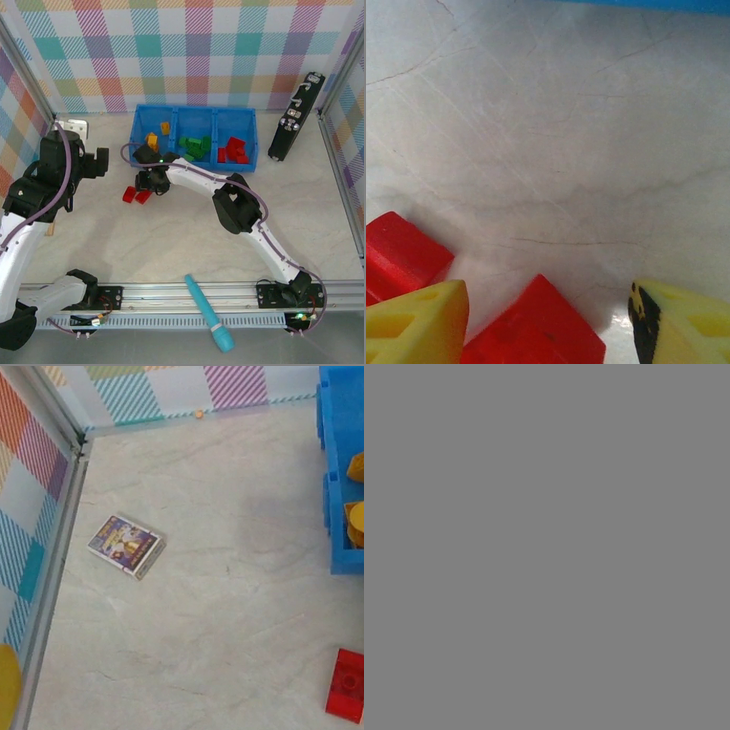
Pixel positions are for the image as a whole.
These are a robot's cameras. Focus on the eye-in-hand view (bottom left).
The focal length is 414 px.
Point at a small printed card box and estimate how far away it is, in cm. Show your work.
Location: (127, 545)
Edges: (114, 565), (139, 524)
Apparent size = √((139 − 114)² + (565 − 524)²) = 48 px
Actual size ≈ 6.1 cm
Distance = focal length × actual size ÷ apparent size = 414 × 6.1 ÷ 48 = 52.6 cm
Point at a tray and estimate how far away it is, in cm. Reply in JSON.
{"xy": [335, 468], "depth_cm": 41.1}
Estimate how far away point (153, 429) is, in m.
0.664
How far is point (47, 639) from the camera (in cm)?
49.6
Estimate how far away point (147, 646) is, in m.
0.466
